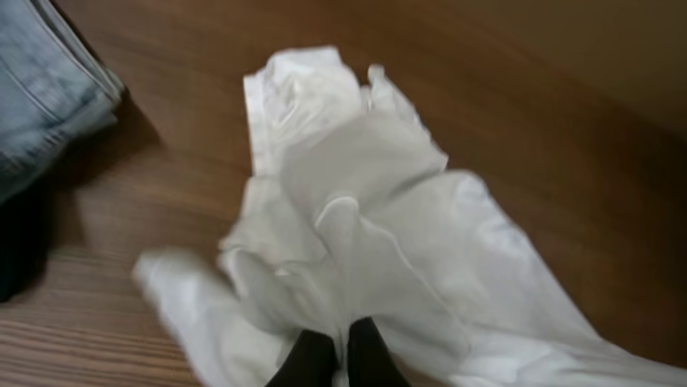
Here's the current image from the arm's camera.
farthest of the spot at x=101, y=243 and the spot at x=29, y=92 ... the spot at x=101, y=243
Euclidean the spot at x=274, y=130–the spot at x=101, y=243 ... 19.1 cm
the spot at x=274, y=130 distance from lens ... 37.5 cm
Distance (the spot at x=433, y=122, the spot at x=83, y=333) ... 43.6 cm
closest to lens, the spot at x=90, y=363 or the spot at x=433, y=122 ... the spot at x=90, y=363
depth of the spot at x=83, y=333 ... 28.6 cm
depth at the spot at x=571, y=253 ... 52.7 cm
